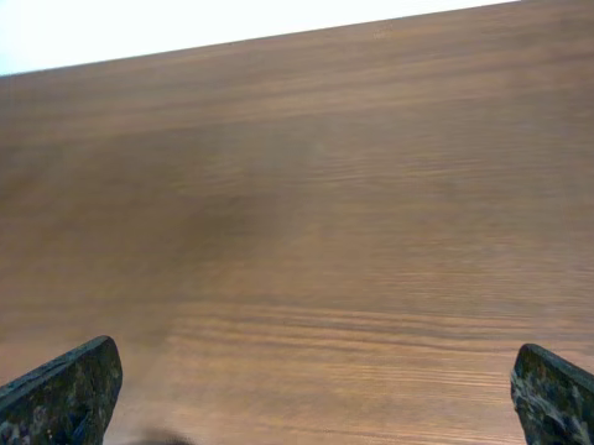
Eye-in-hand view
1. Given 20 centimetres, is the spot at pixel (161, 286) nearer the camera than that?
No.
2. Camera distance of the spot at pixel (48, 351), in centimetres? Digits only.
45.0
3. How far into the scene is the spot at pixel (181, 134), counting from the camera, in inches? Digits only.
21.0
